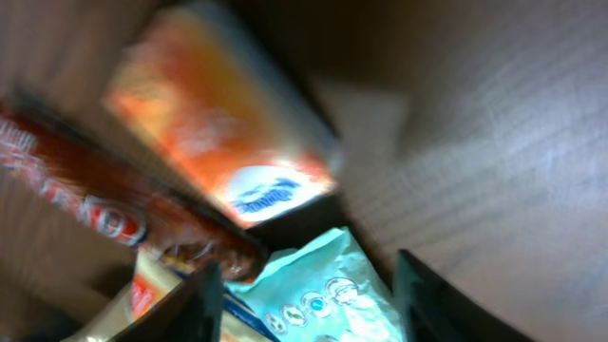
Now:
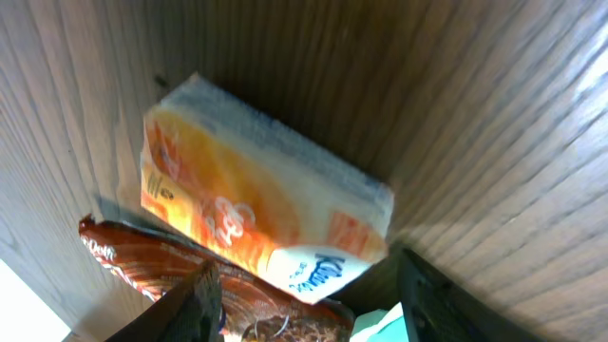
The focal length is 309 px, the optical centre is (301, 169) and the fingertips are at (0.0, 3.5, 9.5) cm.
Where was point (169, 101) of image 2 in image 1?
[189, 9]
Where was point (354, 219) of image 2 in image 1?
[318, 156]
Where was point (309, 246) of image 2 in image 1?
[275, 169]
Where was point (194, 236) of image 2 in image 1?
[155, 142]
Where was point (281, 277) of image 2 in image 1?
[232, 196]
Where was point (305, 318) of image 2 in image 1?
[226, 247]
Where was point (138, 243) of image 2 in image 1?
[62, 140]
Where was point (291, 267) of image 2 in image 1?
[248, 186]
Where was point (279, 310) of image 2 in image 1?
[205, 235]
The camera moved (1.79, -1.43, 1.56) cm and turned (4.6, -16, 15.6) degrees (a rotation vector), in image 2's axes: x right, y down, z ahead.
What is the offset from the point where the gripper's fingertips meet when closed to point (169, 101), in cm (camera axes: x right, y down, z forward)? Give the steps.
In image 1: (189, 9)
Lens distortion: small
Without the rotation = (189, 9) rotated by (-4.6, 16, -15.6) degrees = (250, 70)
Disparity in x = 250 - 169 = 81 px
Pixels from centre = 250 - 301 = -51 px
Depth = (focal length * move right - pixels from centre * move ahead) / disparity = (309 * 1.79 - (-51) * 1.56) / 81 = (553.11 - (-79.56)) / 81 = 632.67 / 81 = 7.8 cm
Right of the camera = (x - centre x) * depth / focal length = (169 - 301) * 7.8 / 309 = -3.3 cm
Down from the camera = (y - centre y) * depth / focal length = (101 - 169) * 7.8 / 309 = -1.7 cm
Offset = (right, down, depth) - fingertips = (-3.3, -1.7, 7.8) - (0.0, 3.5, 9.5) = (-3.3, -5.2, -1.7) cm
If I closed now, would that point be between the fingertips? no
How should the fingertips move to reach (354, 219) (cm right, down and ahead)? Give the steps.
In image 1: (318, 156)
Lens distortion: small
Without the rotation = (318, 156) rotated by (-4.6, 16, -15.6) degrees = (406, 164)
Disparity in y = 164 - 219 = -55 px
Pixels from centre = 164 - 169 = -5 px
Depth = (focal length * move down - pixels from centre * move ahead) / disparity = (309 * (-1.43) - (-5) * 1.56) / (-55) = (-441.87 - (-7.8)) / (-55) = -434.07 / (-55) = 7.9 cm
Right of the camera = (x - centre x) * depth / focal length = (354 - 301) * 7.9 / 309 = 1.4 cm
Down from the camera = (y - centre y) * depth / focal length = (219 - 169) * 7.9 / 309 = 1.3 cm
Offset = (right, down, depth) - fingertips = (1.4, 1.3, 7.9) - (0.0, 3.5, 9.5) = (1.4, -2.2, -1.6) cm
If I closed now, would that point be between the fingertips? no
